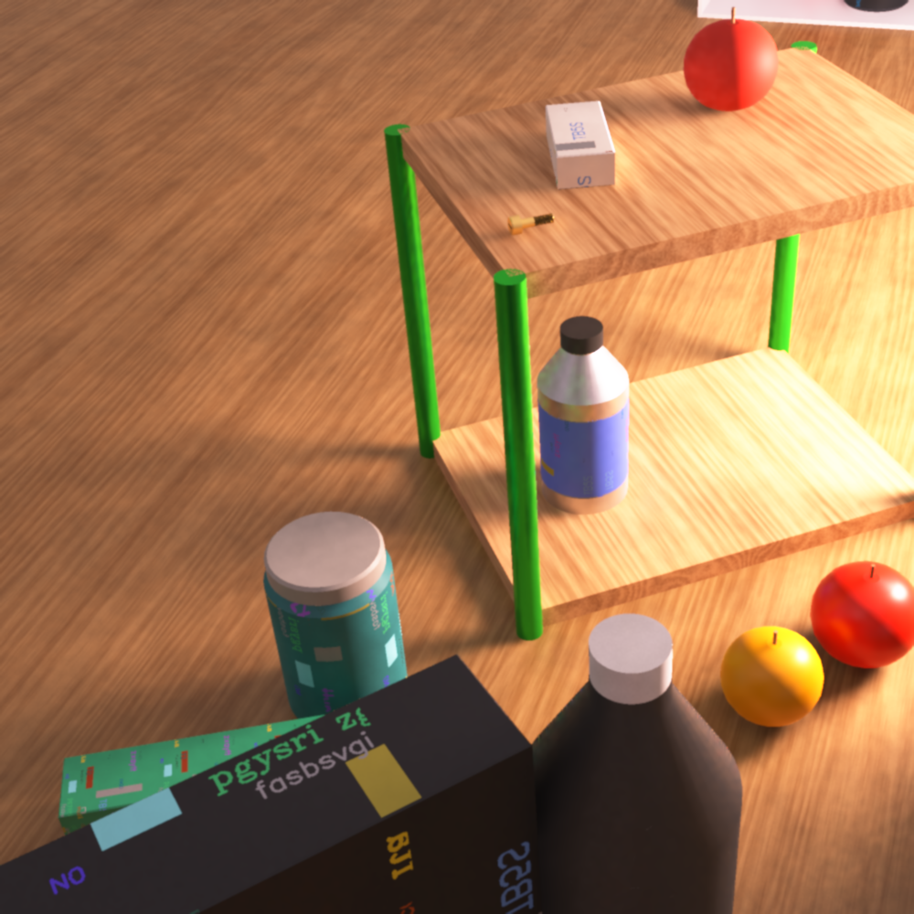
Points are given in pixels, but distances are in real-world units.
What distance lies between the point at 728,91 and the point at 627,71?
2.796ft

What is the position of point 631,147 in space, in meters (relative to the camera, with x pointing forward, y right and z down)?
(0.886, 0.114, -0.202)

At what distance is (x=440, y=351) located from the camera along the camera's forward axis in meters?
1.22

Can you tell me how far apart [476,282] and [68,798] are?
26.87 inches

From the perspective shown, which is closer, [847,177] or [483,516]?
[847,177]

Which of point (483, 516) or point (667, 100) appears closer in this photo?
point (667, 100)

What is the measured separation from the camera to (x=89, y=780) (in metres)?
0.81

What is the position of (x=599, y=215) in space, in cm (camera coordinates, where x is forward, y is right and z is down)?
(81.5, 8.5, -14.5)

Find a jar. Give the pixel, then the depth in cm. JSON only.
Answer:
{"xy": [333, 611], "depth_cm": 80.3}

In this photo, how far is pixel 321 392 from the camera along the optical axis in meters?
1.19

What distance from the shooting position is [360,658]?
2.719 ft

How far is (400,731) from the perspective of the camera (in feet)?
1.62

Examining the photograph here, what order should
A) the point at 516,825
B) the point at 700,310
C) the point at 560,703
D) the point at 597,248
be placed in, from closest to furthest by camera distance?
the point at 516,825, the point at 597,248, the point at 560,703, the point at 700,310

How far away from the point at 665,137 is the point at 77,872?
24.47 inches

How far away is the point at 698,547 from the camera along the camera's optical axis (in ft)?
3.16

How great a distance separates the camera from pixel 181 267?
1384 millimetres

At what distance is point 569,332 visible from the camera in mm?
937

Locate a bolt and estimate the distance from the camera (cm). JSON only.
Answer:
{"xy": [527, 222], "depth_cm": 79.9}

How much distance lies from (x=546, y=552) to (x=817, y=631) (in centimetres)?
20.0
